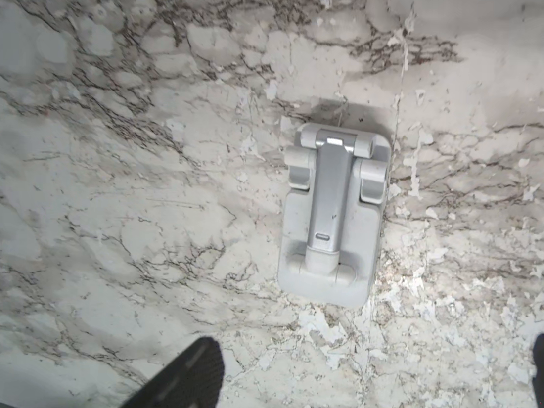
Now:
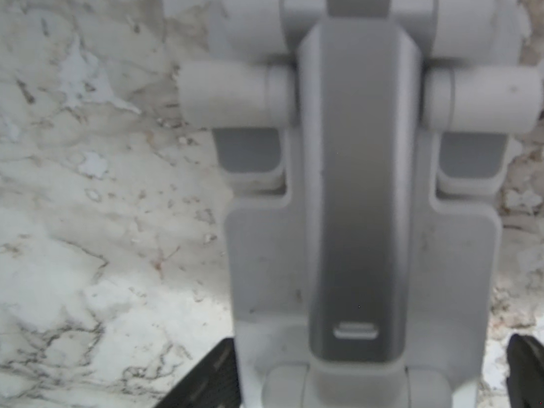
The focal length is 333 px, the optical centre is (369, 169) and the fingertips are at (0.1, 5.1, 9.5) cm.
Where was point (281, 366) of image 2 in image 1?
[295, 254]
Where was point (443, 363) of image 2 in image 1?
[354, 266]
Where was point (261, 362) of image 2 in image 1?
[288, 253]
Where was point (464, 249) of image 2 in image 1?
[366, 221]
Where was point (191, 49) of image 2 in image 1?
[286, 141]
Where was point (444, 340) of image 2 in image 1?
[357, 258]
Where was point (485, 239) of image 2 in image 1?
[373, 219]
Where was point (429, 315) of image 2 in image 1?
[352, 246]
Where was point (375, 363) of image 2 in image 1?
[326, 249]
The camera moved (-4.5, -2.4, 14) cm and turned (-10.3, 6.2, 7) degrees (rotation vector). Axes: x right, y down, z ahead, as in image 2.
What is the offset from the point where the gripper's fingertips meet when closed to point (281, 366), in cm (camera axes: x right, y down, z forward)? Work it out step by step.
In image 1: (295, 254)
Lens distortion: small
Corrected for the turn = (295, 254) rotated by (10.3, -6.2, -7) degrees = (267, 204)
Disparity in y = 204 − 366 = -162 px
Pixels from centre = 204 − 169 = 35 px
Depth = (focal length × move down − pixels from centre × move ahead) / disparity = (333 × (-2.4) − 35 × 14) / (-162) = (-799.2 − 490) / (-162) = -1289.2 / (-162) = 8.0 cm
Right of the camera ≈ -2.1 cm
Down from the camera ≈ 4.4 cm
From the fingertips = (right, down, depth) − fingertips = (-2.1, 4.4, 8.0) − (0.1, 5.1, 9.5) = (-2.2, -0.7, -1.5) cm
If I closed now, would that point be between the fingertips? maybe
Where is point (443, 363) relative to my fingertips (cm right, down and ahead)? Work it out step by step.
In image 1: (354, 266)
Lens distortion: small
Corrected for the turn = (354, 266) rotated by (10.3, -6.2, -7) degrees = (327, 208)
Disparity in y = 208 − 363 = -155 px
Pixels from centre = 208 − 169 = 39 px
Depth = (focal length × move down − pixels from centre × move ahead) / disparity = (333 × (-2.4) − 39 × 14) / (-155) = (-799.2 − 546) / (-155) = -1345.2 / (-155) = 8.7 cm
Right of the camera ≈ 1.9 cm
Down from the camera ≈ 4.7 cm
From the fingertips = (right, down, depth) − fingertips = (1.9, 4.7, 8.7) − (0.1, 5.1, 9.5) = (1.8, -0.4, -0.8) cm
If I closed now, would that point be between the fingertips? yes
